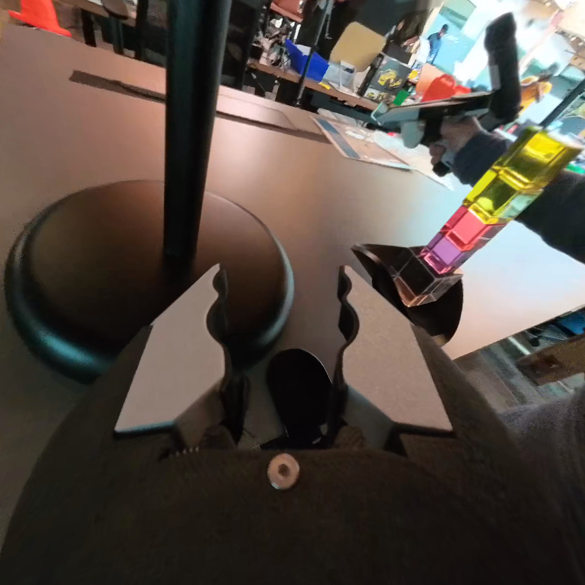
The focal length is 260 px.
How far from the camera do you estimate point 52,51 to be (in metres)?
0.437

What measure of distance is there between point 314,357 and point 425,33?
6846 mm

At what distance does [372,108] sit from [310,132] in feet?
5.947

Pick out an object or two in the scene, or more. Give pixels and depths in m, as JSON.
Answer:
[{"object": "flat brown table", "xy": [311, 185], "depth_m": 0.493}, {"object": "black pole", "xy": [191, 118], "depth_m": 0.151}, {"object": "black disc", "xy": [446, 319], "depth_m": 0.241}]

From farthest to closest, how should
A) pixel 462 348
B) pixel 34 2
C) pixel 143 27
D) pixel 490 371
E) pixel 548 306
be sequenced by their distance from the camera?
pixel 34 2 → pixel 490 371 → pixel 143 27 → pixel 548 306 → pixel 462 348

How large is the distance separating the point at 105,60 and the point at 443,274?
69.5 cm

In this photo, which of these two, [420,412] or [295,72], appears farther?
[295,72]

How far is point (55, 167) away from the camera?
28.7 cm

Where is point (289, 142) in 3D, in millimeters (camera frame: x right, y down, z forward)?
(-8, -331, 579)

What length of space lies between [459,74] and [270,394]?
689.6 centimetres

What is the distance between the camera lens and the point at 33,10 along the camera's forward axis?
2094mm

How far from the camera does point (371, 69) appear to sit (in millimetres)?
1928

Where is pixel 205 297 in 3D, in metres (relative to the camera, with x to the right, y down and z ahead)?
(-0.035, 0.002, 0.104)

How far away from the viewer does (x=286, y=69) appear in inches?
64.07

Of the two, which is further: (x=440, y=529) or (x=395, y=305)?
(x=395, y=305)

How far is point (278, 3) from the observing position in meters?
3.233

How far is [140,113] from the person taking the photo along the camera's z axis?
421mm

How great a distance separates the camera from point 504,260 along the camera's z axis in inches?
24.44
